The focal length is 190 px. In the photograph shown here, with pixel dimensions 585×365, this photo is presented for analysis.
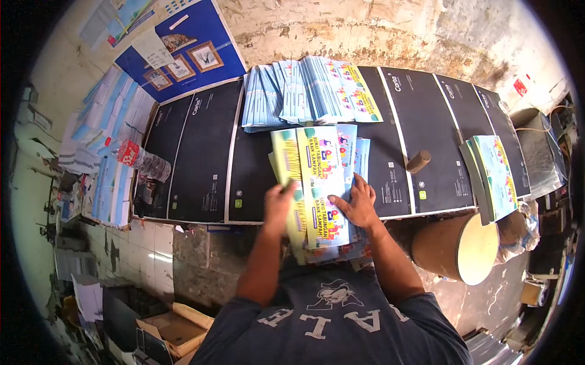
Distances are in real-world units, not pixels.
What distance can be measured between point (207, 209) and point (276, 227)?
28.4 cm

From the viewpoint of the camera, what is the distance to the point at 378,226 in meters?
0.397

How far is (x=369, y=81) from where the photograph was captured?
1.986 ft

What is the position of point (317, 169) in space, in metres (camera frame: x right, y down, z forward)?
(0.049, -0.037, 0.461)

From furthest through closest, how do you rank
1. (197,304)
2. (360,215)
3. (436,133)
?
1. (197,304)
2. (436,133)
3. (360,215)

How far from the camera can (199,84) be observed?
73.0 centimetres

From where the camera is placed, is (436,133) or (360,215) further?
(436,133)

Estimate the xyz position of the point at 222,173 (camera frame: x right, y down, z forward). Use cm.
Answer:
(-25.0, -3.5, 59.1)

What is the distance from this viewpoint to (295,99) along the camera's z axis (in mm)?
565

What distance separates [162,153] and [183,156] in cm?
15.1

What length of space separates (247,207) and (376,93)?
59.9cm

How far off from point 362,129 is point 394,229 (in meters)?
0.902

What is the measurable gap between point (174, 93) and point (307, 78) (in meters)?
0.702

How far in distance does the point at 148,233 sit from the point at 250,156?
165.7 cm

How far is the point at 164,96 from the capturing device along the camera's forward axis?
73.8cm

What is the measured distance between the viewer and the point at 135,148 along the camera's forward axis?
1.489ft

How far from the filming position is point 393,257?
0.353 m

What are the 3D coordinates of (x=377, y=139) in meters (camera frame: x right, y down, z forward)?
(0.255, -0.143, 0.549)

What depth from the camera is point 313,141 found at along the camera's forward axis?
1.521ft

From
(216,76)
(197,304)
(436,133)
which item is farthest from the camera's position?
(197,304)

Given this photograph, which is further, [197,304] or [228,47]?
[197,304]

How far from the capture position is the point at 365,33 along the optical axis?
1.596 feet

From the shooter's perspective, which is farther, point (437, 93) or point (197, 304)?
point (197, 304)
